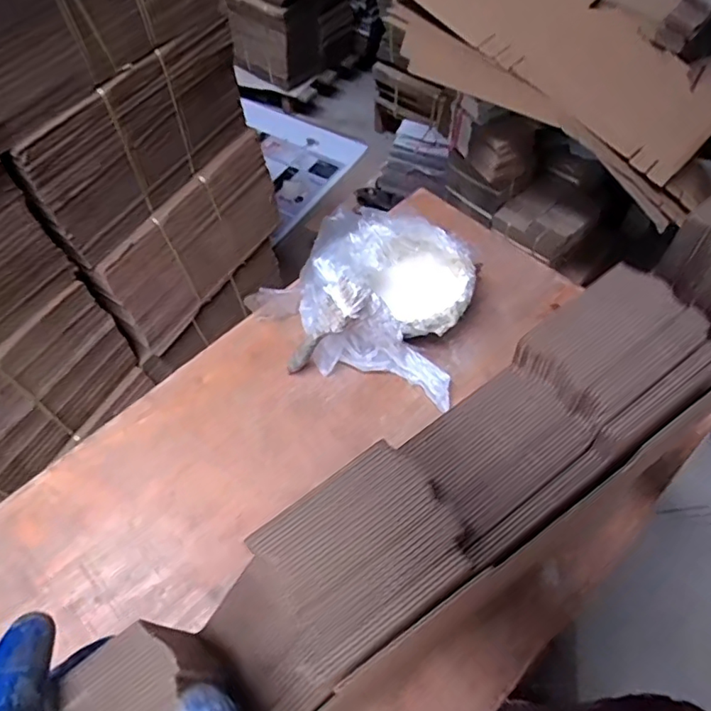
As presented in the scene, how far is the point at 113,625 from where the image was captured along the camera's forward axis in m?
0.636

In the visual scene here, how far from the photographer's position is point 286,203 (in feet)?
6.806

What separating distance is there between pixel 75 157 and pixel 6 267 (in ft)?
0.710

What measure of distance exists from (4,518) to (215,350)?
34.9 cm

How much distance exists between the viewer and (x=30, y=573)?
677 millimetres

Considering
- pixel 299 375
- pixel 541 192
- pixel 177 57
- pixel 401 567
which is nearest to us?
pixel 401 567

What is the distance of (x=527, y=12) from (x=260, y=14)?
106.9 cm

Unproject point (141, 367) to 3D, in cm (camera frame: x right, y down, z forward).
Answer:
(-50.2, 2.7, 129.4)

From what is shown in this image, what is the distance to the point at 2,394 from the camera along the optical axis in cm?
101.2

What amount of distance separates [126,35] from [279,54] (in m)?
1.420

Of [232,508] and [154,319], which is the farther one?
[154,319]

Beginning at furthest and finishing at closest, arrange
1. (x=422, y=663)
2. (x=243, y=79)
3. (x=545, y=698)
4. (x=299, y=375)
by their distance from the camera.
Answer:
(x=243, y=79) → (x=545, y=698) → (x=299, y=375) → (x=422, y=663)

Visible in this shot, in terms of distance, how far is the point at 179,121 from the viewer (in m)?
1.077

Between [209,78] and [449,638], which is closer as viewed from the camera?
[449,638]

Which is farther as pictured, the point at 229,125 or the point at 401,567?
the point at 229,125

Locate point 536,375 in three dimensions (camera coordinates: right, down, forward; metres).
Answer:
(0.098, 0.011, 0.298)

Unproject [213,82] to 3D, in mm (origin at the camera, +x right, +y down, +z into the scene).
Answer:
(-285, -547, 1104)

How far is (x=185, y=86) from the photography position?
104.6 cm

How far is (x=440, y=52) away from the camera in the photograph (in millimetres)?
1329

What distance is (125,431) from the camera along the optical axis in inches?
30.68

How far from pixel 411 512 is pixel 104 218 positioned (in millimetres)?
995

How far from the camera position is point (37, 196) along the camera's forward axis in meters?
0.907

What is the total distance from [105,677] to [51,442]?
3.459ft
